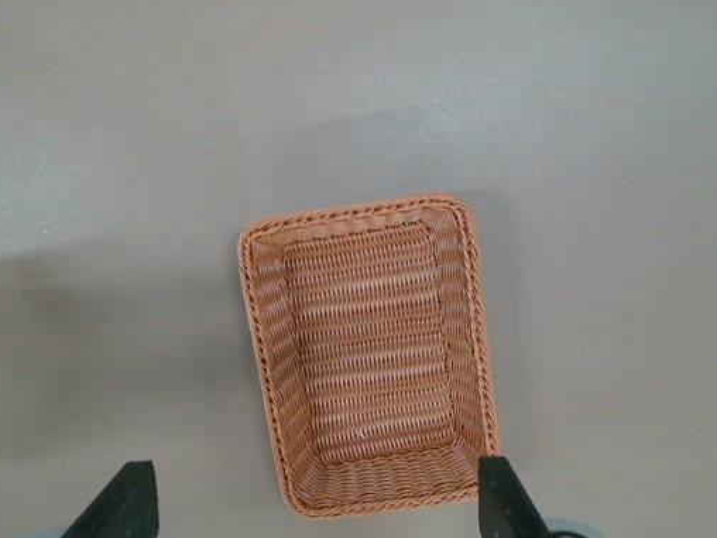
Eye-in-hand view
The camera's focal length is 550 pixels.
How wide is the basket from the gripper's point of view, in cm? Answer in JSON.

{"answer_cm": 24.3}

